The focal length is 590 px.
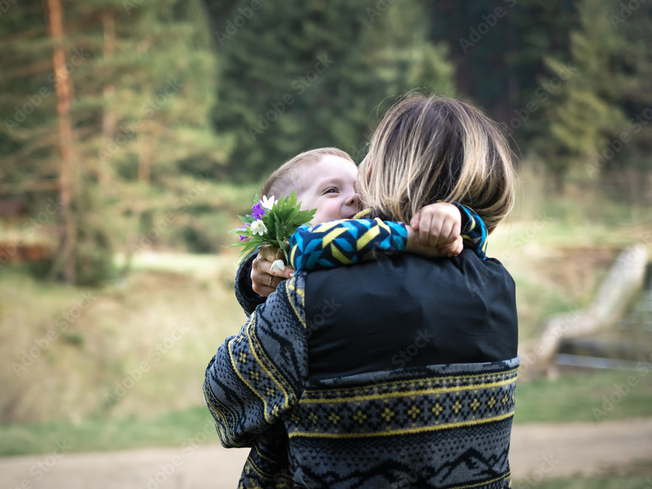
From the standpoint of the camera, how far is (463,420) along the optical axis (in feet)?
4.07

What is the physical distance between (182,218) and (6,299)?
3.31 metres

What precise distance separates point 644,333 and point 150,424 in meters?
8.22

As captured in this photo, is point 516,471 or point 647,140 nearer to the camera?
point 516,471

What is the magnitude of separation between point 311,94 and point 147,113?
135 inches

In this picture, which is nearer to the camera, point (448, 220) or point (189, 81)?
point (448, 220)

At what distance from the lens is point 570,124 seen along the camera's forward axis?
11873mm

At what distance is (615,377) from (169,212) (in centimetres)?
831

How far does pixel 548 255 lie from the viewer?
11458 mm

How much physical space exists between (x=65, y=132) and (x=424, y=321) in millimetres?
10639

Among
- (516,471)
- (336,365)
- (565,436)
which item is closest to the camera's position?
(336,365)

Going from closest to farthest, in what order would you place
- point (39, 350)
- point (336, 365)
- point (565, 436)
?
point (336, 365), point (565, 436), point (39, 350)

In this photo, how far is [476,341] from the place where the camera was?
4.07 feet

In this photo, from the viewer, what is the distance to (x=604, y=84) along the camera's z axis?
11.6 metres

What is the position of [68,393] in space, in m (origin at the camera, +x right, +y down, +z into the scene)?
(-3.92, 2.27, 9.10)

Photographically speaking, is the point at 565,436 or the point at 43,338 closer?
the point at 565,436

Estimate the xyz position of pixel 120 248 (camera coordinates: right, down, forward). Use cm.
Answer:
(-369, 8, 1075)

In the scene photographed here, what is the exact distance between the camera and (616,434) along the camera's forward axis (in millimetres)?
7217

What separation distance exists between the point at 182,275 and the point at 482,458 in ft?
34.2

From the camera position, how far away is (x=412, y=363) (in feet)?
3.92

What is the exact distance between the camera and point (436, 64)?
486 inches

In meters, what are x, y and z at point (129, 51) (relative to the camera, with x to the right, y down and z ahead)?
(-3.52, -3.46, 10.70)

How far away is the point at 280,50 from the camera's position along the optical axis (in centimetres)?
1254
